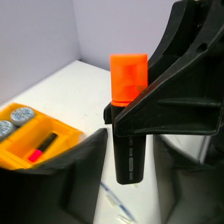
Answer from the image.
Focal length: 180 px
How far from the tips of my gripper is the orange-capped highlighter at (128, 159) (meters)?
about 0.020m

